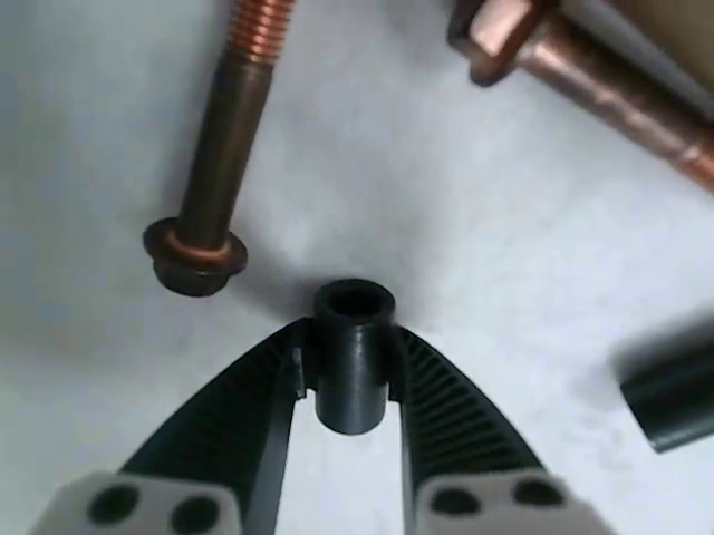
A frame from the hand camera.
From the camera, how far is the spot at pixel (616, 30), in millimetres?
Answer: It's roughly 88 mm from the lens.
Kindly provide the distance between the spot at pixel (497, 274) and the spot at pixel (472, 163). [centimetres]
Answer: Straight line: 2.8 cm.
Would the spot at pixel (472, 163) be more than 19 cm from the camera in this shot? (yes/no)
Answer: No.
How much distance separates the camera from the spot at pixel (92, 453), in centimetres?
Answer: About 16.0 cm from the camera.
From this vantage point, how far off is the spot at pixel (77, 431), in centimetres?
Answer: Estimated at 15.5 cm.
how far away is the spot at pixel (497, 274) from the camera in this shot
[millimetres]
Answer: Its depth is about 117 mm.
